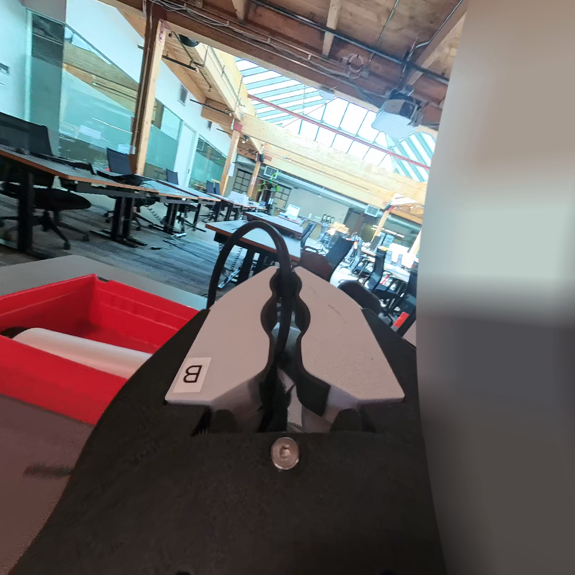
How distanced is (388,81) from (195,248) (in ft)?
12.466

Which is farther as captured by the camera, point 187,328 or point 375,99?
point 375,99

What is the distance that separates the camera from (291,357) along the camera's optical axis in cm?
22.5

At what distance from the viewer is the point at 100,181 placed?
204.3cm

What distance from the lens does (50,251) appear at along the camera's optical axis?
2181 mm

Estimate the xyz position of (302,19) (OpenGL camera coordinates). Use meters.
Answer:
(0.186, 3.230, -2.909)

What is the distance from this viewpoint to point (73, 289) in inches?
17.02

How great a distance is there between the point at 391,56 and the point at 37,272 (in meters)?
4.065

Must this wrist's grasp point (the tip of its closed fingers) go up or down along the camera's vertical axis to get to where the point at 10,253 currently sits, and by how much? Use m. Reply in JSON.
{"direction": "up", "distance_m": 0.264}

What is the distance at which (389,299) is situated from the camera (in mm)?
3590

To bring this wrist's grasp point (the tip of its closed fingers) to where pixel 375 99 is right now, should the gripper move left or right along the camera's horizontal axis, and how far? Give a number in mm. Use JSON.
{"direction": "right", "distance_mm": 1297}

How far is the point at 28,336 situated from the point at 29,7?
6172mm

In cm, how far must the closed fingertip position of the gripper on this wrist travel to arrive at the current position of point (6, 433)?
39.2

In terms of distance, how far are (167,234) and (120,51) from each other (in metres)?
3.618

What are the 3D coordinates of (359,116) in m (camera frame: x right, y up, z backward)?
(1.491, 3.536, -4.993)

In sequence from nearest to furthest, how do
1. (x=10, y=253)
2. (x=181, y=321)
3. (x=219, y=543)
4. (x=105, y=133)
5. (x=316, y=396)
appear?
(x=219, y=543), (x=316, y=396), (x=181, y=321), (x=10, y=253), (x=105, y=133)

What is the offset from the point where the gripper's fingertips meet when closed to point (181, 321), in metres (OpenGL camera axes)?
(-0.210, -0.078, -0.339)

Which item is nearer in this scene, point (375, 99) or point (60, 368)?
point (60, 368)

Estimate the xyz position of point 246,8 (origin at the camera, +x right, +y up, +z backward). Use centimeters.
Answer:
(-55.6, 381.7, -330.5)

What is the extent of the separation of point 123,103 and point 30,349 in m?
6.636

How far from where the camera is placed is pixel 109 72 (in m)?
4.416

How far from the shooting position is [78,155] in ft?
14.458

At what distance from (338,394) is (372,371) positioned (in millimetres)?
13

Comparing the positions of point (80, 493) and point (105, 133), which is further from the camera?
point (105, 133)

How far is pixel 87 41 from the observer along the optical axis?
12.722 feet

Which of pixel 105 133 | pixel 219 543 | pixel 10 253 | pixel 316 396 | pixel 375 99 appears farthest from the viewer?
pixel 105 133

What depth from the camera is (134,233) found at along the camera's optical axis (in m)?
3.519
